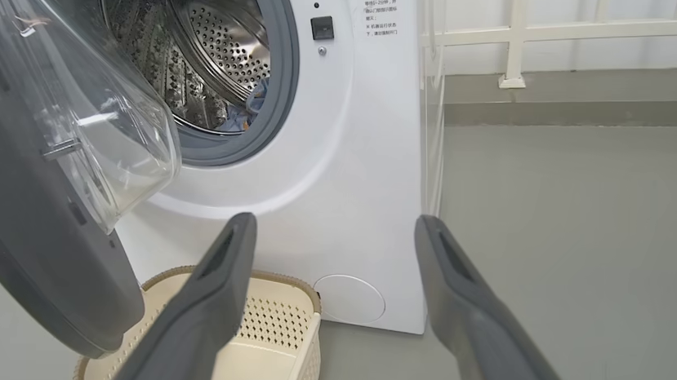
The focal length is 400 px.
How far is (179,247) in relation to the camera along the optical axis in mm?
610

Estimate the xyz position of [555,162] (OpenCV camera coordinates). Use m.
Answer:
(0.505, -0.064, 0.939)

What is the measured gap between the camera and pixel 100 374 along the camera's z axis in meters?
0.49

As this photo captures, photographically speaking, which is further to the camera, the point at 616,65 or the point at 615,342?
the point at 616,65

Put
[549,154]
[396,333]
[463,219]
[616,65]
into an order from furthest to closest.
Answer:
[616,65] > [549,154] > [463,219] > [396,333]

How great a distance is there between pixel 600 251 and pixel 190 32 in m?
0.83

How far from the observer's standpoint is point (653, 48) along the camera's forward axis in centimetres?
107.3

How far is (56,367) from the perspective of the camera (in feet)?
2.04

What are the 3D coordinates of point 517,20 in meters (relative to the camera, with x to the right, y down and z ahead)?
(0.478, -0.451, 1.044)

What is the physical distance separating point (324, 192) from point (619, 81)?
41.03 inches

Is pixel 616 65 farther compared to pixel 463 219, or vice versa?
pixel 616 65

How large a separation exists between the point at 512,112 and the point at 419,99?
81.1 centimetres

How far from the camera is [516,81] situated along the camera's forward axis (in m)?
1.11

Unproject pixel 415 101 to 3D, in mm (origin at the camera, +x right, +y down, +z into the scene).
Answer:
(76, -86, 388)

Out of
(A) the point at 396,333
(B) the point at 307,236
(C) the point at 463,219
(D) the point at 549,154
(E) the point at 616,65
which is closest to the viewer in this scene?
(B) the point at 307,236

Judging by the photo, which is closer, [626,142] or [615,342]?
[615,342]

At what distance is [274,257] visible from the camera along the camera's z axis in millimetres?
559

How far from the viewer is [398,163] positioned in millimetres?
430

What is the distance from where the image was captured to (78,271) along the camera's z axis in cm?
20.7

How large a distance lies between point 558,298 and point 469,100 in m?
0.63

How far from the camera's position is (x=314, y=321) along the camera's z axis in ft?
1.56

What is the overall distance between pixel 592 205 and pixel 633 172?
0.18m

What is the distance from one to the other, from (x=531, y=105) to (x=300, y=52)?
86.6cm
